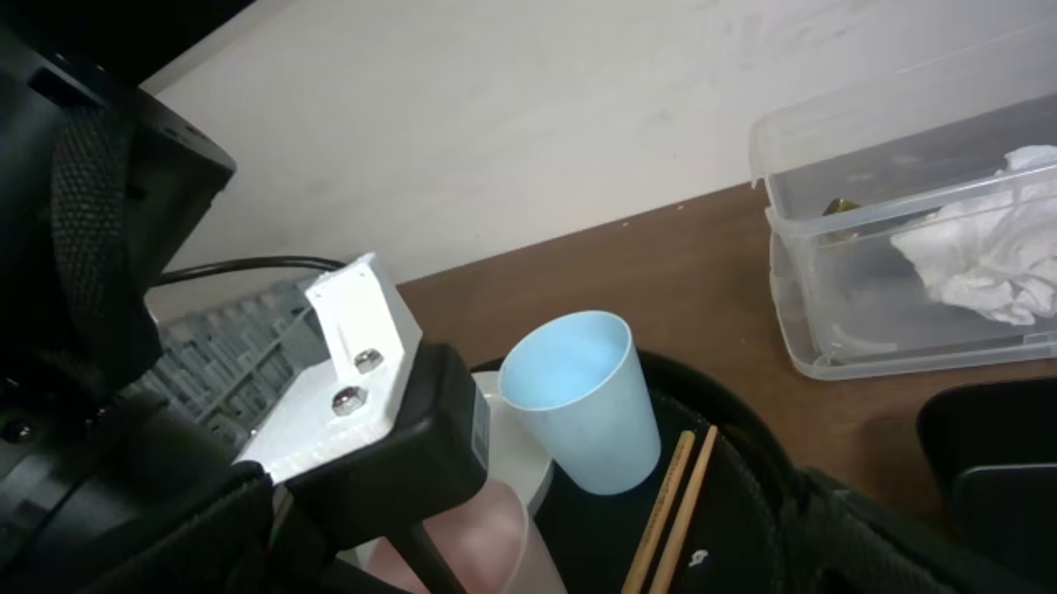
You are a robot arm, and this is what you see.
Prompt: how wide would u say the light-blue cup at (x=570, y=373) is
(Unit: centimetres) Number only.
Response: 6.6

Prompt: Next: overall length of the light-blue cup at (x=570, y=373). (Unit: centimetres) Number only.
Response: 10.1

